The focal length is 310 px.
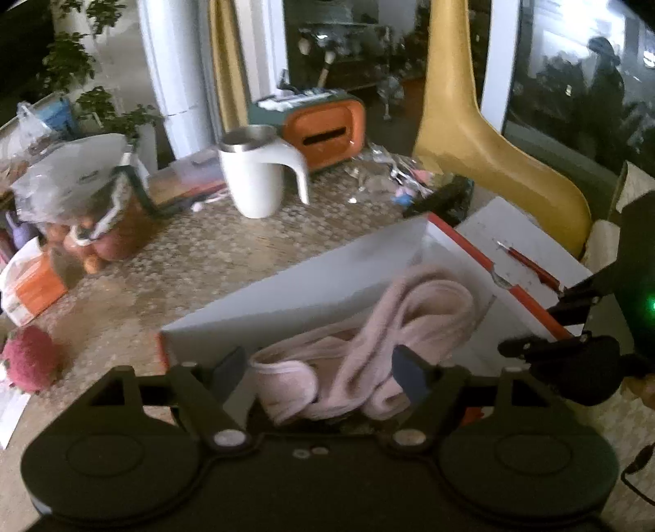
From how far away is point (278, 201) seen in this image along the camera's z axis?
1.582ft

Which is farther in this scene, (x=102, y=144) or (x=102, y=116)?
(x=102, y=116)

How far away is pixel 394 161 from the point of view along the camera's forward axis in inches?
21.26

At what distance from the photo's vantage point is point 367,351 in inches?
8.81

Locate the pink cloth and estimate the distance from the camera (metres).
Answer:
(368, 343), 0.226 metres

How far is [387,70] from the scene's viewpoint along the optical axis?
8.277 ft

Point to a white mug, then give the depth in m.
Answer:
(254, 172), 0.418 m

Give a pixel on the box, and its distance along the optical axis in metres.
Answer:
(286, 278), 0.255 metres

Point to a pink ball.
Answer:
(29, 356)

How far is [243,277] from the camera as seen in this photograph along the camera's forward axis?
0.399m

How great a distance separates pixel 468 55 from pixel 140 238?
0.973 metres

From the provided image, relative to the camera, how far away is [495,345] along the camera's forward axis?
0.264 meters

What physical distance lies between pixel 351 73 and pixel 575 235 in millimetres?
2461

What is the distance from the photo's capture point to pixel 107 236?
39.0cm

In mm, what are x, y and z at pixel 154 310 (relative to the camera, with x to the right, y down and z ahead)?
(-223, 42, 365)

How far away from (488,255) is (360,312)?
0.221m

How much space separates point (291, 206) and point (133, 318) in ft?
1.012

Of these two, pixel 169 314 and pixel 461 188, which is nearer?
pixel 169 314

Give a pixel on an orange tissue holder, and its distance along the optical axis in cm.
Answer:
(327, 131), 51.0 cm

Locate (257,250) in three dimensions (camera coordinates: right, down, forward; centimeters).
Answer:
(-9.3, -4.0, 43.2)

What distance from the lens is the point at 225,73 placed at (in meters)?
1.282

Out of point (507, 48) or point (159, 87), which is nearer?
point (507, 48)
